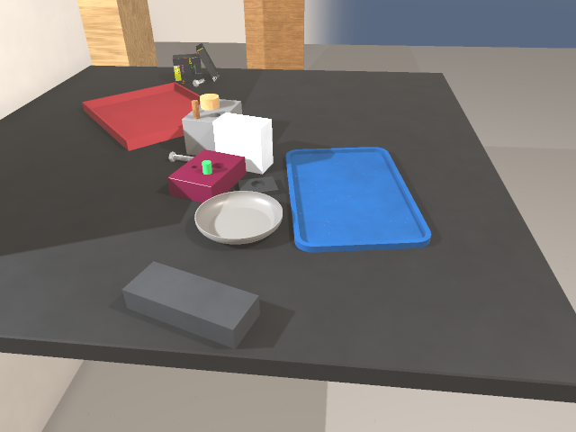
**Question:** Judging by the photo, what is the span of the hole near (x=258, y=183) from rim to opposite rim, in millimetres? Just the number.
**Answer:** 23

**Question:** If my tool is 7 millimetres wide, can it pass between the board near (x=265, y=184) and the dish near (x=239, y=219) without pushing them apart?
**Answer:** Yes

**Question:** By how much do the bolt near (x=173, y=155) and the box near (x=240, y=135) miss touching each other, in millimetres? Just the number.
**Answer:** 33

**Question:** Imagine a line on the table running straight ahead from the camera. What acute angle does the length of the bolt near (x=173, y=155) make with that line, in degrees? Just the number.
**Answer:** 72

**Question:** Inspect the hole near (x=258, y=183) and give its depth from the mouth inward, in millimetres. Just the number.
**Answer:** 6

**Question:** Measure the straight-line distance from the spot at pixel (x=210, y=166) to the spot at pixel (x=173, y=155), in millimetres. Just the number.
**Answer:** 148

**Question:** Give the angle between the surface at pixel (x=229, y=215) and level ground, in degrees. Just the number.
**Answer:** 0

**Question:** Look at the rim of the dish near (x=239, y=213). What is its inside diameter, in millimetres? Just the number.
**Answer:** 125

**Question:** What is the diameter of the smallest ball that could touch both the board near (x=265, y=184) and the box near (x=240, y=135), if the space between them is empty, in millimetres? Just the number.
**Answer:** 27

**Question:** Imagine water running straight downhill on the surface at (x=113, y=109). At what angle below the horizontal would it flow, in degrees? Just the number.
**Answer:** 0

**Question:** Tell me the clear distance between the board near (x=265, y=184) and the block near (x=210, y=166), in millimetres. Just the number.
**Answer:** 6

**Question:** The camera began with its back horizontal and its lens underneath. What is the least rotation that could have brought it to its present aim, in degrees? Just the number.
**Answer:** 57

